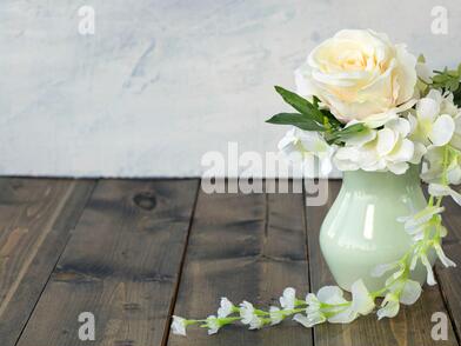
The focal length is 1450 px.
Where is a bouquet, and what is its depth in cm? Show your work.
Location: (372, 135)
Edges: (308, 326), (412, 55)
Size in pixels = √((412 − 308)² + (326 − 55)²) = 290 px
Real size ≈ 24.6 cm
Distance = focal length × real size / size in pixels = 1450 × 24.6 / 290 = 123.0 cm
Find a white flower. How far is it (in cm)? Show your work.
Location: (360, 77)
Edges: (298, 70), (414, 82)
Size in pixels = √((414 − 298)² + (82 − 70)²) = 117 px
Real size ≈ 9.9 cm
Distance = focal length × real size / size in pixels = 1450 × 9.9 / 117 = 122.7 cm
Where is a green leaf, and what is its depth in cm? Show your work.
Location: (295, 121)
Edges: (268, 119), (323, 130)
Size in pixels = √((323 − 268)² + (130 − 119)²) = 56 px
Real size ≈ 4.8 cm
Distance = focal length × real size / size in pixels = 1450 × 4.8 / 56 = 124.3 cm
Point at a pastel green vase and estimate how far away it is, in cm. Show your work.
Location: (371, 226)
Edges: (341, 287), (412, 166)
Size in pixels = √((412 − 341)² + (287 − 166)²) = 140 px
Real size ≈ 12.4 cm
Distance = focal length × real size / size in pixels = 1450 × 12.4 / 140 = 128.4 cm
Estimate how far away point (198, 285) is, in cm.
136.6
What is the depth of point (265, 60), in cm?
164.7
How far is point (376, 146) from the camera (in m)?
1.23
